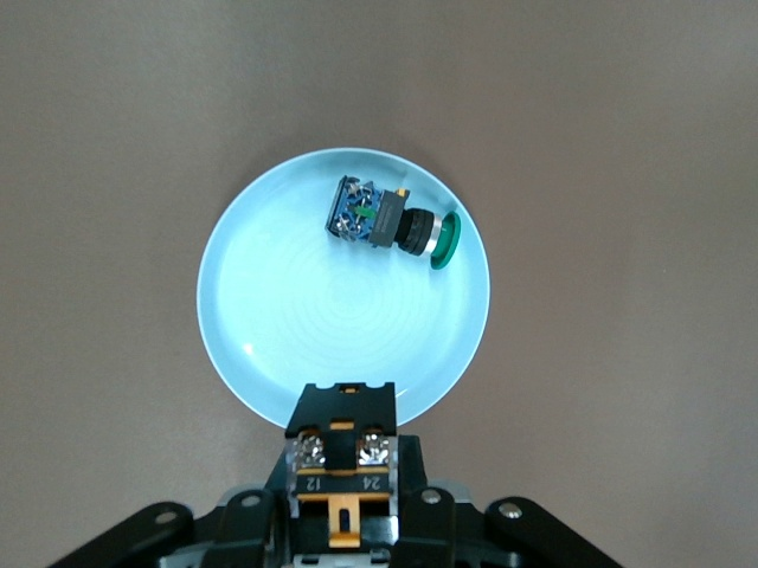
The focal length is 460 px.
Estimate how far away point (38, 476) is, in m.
0.278
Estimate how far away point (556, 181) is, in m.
0.324
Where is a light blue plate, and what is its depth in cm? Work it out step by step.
Position in the image: (301, 307)
Edges: (198, 289), (488, 283)
Apparent span = sqrt((488 - 198)^2 + (289 - 283)^2) = 290 px
Physical span: about 18.2 cm
Depth = focal length * physical span / apparent span = 460 * 18.2 / 290 = 28.9 cm
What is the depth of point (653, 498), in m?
0.398
